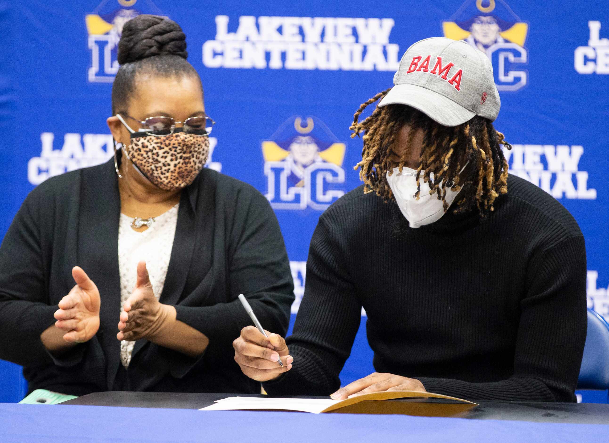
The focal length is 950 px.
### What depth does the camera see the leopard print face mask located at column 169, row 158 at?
Around 1747 millimeters.

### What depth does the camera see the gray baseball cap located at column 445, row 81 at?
Around 1511 millimeters.

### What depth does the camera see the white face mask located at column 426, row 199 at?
Around 1537 millimeters.

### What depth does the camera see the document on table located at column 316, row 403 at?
Around 1324 millimeters.

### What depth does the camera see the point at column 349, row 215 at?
Around 1692 millimeters.

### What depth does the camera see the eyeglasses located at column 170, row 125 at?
Around 1752 millimeters.

